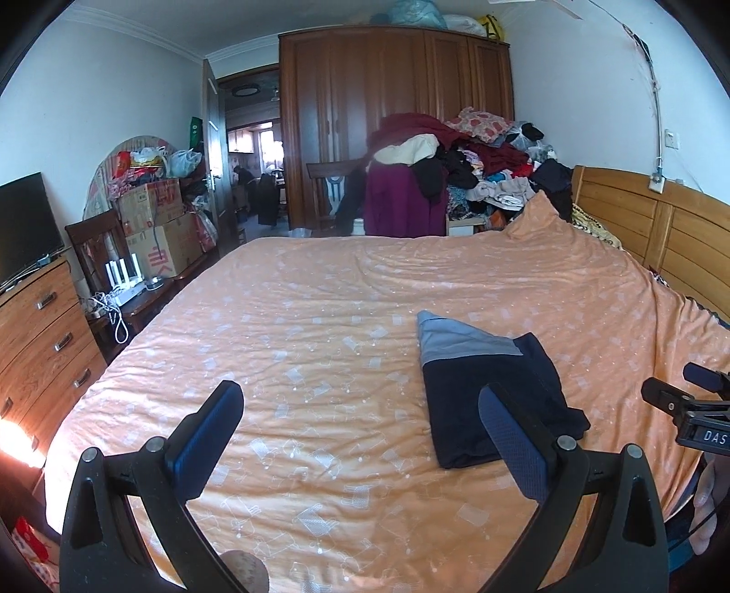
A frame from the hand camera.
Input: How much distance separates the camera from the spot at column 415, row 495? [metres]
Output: About 0.292 metres.
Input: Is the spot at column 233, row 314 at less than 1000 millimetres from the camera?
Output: Yes.
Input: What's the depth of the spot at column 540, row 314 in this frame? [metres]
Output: About 0.663 metres.
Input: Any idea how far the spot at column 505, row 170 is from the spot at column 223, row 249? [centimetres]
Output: About 227.1 centimetres.
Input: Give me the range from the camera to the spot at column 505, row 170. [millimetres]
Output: About 1493 millimetres.
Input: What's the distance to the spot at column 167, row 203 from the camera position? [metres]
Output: About 1.363 metres.
